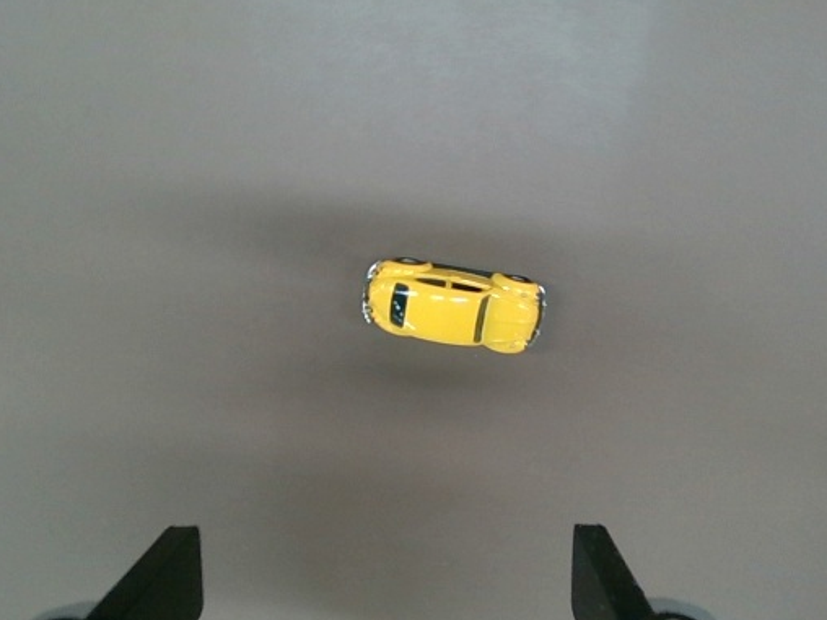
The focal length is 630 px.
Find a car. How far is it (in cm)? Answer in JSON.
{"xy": [451, 306], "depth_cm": 36.9}
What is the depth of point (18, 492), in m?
0.445
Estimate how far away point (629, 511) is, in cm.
44.5
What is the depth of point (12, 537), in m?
0.455
